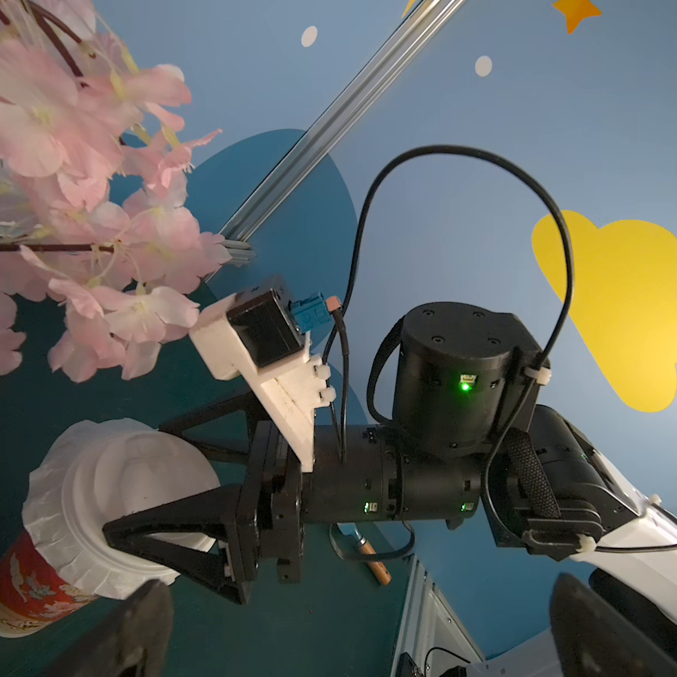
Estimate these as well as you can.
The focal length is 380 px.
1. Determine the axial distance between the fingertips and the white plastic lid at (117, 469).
That'd be 11.2 cm.
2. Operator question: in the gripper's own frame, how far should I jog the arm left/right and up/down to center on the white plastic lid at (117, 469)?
The gripper should go 14.7 cm to the left and 7.1 cm down.
